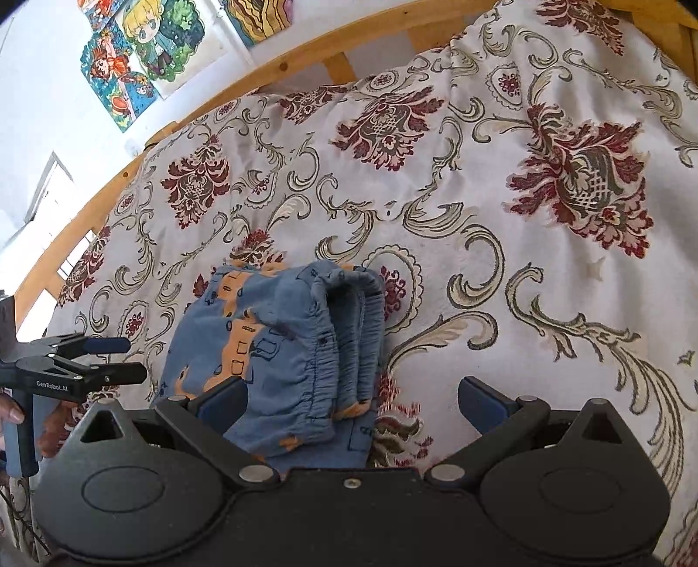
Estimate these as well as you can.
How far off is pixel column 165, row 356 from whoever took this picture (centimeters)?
33.2 cm.
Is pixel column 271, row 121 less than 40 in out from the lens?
Yes.
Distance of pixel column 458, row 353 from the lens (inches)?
7.0 in.
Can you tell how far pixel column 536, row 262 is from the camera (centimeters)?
19.0 cm.
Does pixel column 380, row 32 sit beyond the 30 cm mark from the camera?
Yes.
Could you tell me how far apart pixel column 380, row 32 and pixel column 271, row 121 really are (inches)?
11.5 in.
